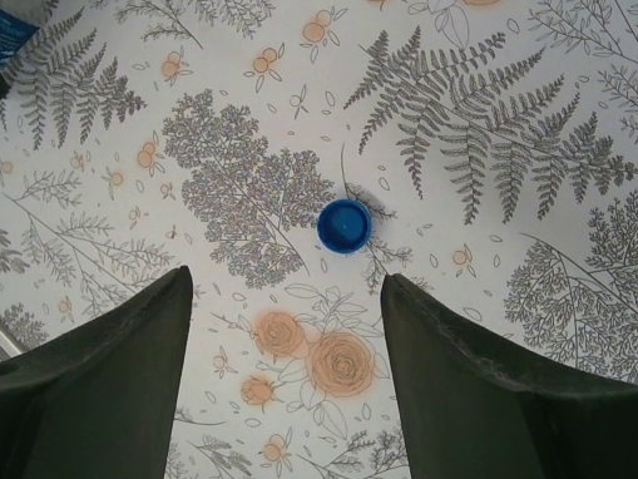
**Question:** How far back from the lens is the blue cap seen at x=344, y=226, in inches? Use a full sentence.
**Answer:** Measured from the camera, the blue cap seen at x=344, y=226 is 11.3 in away.

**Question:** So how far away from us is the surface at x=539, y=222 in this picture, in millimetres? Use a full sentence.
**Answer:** Relative to the camera, the surface at x=539, y=222 sits at a depth of 271 mm.

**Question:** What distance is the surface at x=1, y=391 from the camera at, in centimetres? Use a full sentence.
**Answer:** From where the picture was taken, the surface at x=1, y=391 is about 5.1 cm away.

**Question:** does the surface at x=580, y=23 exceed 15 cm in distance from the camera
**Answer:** Yes.

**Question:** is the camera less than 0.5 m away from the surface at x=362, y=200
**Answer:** Yes.

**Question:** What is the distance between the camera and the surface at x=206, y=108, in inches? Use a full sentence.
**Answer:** The surface at x=206, y=108 lies at roughly 11.9 in from the camera.

